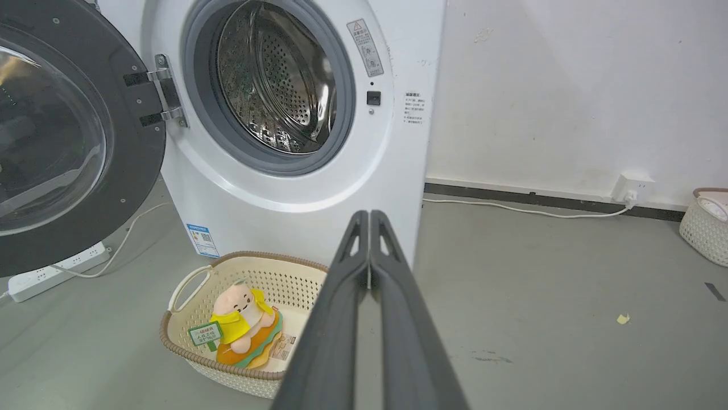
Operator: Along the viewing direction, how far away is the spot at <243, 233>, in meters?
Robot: 0.694
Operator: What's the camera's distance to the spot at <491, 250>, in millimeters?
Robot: 844
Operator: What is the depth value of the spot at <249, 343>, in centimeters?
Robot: 52.2
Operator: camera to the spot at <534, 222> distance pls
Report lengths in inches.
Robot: 37.3
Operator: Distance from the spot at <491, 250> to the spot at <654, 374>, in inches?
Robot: 16.8
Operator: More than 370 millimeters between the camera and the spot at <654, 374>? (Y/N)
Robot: Y.
